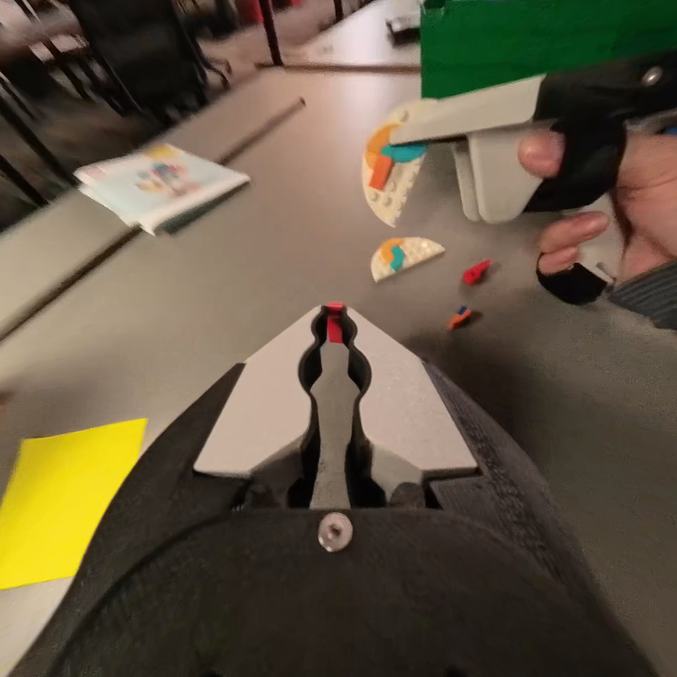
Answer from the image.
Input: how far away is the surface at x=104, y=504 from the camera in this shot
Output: Depth: 6.3 inches.
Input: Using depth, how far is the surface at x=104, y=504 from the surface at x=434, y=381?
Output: 7.6 inches
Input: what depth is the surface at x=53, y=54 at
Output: 55.4 inches from the camera.
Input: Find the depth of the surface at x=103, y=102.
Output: Close to 115.0 inches.
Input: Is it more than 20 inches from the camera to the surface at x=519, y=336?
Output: No
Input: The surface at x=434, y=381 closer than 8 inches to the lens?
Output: Yes
